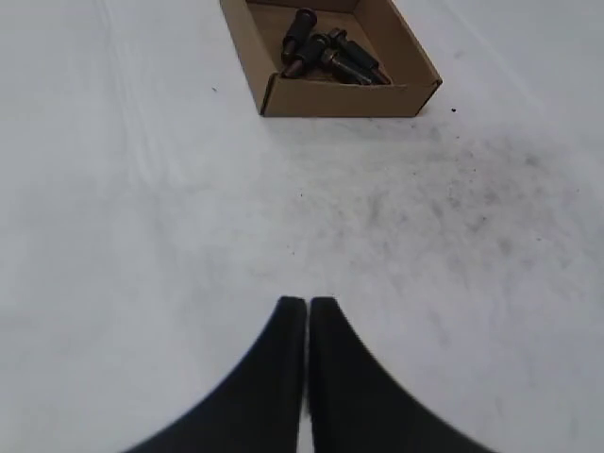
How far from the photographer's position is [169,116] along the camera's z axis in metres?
0.326

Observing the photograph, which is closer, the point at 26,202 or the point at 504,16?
the point at 26,202

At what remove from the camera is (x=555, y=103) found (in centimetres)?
51.3

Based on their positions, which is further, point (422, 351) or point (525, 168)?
point (525, 168)

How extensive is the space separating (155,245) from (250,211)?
0.209 ft

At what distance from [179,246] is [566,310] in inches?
10.67

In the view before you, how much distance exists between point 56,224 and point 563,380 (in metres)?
0.317

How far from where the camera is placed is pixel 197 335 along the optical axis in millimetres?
242

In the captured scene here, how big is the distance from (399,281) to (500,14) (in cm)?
46.8

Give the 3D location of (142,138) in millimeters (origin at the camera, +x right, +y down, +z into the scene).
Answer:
(-106, -45, 308)

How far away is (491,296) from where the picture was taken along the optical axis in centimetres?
32.0

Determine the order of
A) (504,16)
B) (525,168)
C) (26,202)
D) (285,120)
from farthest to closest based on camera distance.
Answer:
(504,16), (525,168), (285,120), (26,202)

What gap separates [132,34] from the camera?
1.199ft

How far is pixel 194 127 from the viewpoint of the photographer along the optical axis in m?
0.328

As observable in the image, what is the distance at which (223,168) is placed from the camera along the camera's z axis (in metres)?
0.314

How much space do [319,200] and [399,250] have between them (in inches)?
2.55

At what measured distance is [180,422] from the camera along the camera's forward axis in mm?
66

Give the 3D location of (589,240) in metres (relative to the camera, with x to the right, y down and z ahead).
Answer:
(0.237, 0.028, 0.389)

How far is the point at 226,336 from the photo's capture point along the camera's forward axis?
24.7cm

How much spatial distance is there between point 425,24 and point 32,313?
1.575 ft

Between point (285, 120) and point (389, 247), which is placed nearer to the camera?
point (389, 247)

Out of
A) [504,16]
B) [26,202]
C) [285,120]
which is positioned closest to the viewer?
[26,202]

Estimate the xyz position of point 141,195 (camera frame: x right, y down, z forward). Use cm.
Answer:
(-9.7, -0.6, 28.1)
